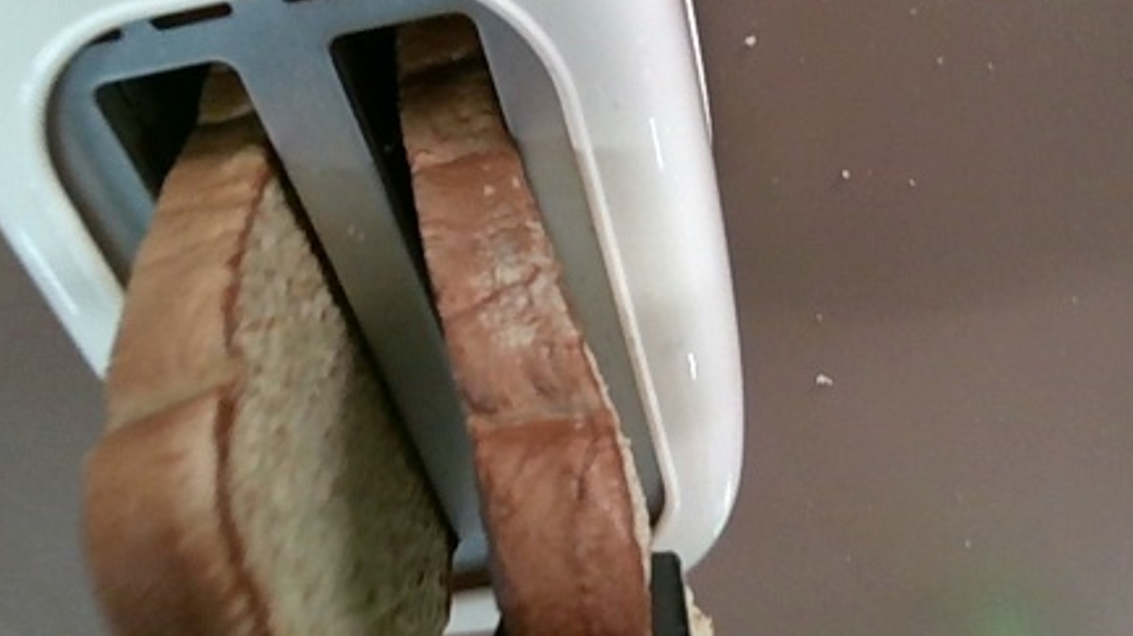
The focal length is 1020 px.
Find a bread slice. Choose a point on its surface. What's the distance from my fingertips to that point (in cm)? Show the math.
Where the fingertips would meet: pixel (601, 606), depth ≈ 16.4 cm
Bread slice: pixel (566, 519), depth ≈ 11.8 cm
Forward = object depth - fingertip depth = 11.8 - 16.4 = -4.6 cm
Right of the fingertips ≈ -0.1 cm
Down from the fingertips ≈ -2.8 cm
Straight-line distance = sqrt(forward^2 + right^2 + down^2) = sqrt((-4.6)^2 + (-0.1)^2 + (-2.8)^2) = 5.4 cm
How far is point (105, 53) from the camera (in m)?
0.169
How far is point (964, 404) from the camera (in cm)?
43.9
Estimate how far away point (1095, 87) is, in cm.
35.5
